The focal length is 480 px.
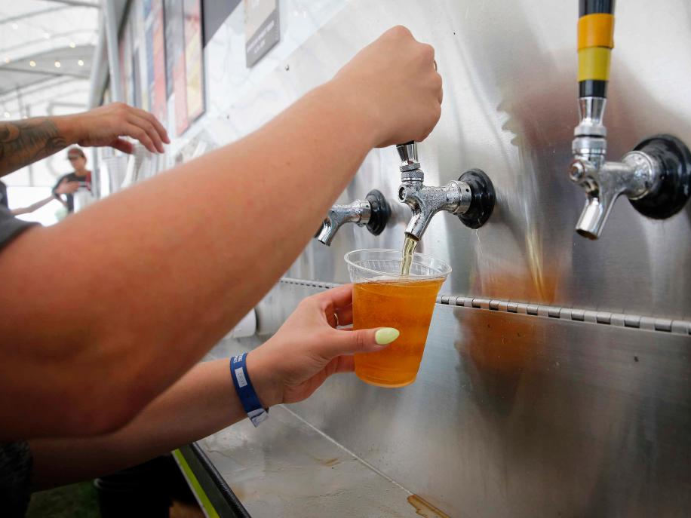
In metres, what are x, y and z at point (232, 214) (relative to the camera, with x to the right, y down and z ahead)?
(-0.08, -0.03, 0.35)

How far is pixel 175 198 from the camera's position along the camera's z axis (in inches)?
13.5

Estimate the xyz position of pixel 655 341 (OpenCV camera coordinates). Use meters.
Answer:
(0.32, 0.08, 0.50)

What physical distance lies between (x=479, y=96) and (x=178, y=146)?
2022mm

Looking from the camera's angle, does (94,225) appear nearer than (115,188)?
Yes

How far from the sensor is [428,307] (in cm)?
59

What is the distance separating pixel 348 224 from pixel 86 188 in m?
4.67

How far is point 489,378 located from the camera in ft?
2.28

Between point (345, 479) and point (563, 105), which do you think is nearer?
point (563, 105)

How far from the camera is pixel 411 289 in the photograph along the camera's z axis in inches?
22.0

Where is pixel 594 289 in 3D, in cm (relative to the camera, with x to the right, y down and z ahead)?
(29, 4, 56)

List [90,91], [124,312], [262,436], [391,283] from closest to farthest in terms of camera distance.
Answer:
[124,312], [391,283], [262,436], [90,91]

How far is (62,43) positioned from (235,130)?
8677 millimetres

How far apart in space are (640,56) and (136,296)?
548 mm

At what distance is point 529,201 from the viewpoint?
644mm

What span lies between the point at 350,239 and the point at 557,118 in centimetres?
54

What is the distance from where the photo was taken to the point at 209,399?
2.79ft

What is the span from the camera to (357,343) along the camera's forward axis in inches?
23.5

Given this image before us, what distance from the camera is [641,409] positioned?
514 millimetres

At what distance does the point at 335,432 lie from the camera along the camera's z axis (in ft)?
3.51

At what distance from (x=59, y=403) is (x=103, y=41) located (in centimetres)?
545

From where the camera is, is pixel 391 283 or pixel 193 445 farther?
pixel 193 445

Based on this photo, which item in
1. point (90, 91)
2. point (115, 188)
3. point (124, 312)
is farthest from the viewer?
point (90, 91)
